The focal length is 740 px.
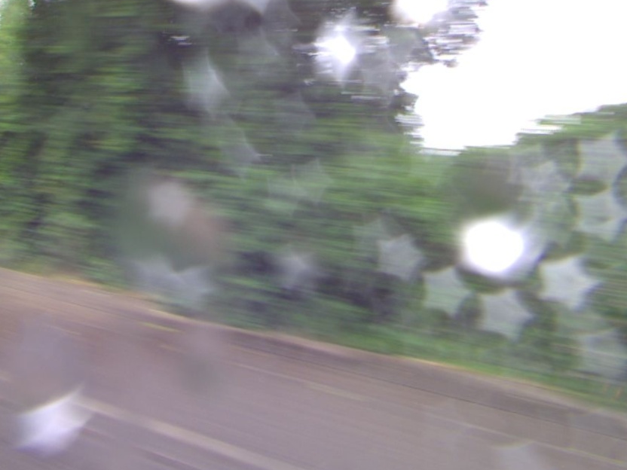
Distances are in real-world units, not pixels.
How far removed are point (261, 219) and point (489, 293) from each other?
2694 mm

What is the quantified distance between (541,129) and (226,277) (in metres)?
4.06

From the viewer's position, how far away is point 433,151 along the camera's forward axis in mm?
10296

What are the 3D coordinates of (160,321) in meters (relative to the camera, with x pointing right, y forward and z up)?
(-1.76, 8.43, -0.96)

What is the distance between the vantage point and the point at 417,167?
9.39m

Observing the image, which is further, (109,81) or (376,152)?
(109,81)

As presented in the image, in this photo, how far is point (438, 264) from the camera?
9127 mm

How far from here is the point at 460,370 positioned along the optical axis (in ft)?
26.0

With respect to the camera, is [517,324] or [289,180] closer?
[517,324]

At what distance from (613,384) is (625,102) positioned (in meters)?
2.77

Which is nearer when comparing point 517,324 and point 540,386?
point 540,386

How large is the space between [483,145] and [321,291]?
102 inches

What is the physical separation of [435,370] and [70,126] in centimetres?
645

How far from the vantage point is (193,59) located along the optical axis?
1076 cm

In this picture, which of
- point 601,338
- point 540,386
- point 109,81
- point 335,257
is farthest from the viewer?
point 109,81

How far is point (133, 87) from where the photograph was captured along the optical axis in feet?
33.2

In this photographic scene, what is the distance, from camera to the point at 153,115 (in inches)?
414

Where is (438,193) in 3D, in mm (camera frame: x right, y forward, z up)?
(1441, 8835, 467)

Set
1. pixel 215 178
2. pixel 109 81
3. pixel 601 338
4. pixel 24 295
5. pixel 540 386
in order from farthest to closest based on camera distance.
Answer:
1. pixel 109 81
2. pixel 215 178
3. pixel 24 295
4. pixel 540 386
5. pixel 601 338

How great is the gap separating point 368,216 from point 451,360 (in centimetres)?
180

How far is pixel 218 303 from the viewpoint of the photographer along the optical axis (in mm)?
8988

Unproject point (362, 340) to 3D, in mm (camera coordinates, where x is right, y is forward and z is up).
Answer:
(542, 8573, -1149)

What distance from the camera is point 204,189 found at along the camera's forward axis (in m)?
9.53
